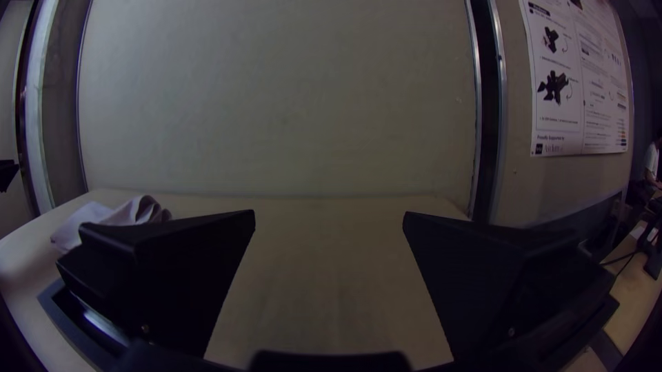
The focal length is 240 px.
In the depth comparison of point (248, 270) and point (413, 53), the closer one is point (248, 270).
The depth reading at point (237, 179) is 58.6 cm.
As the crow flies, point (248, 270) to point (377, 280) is 17.3 cm.
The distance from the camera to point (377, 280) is 26.9 cm.
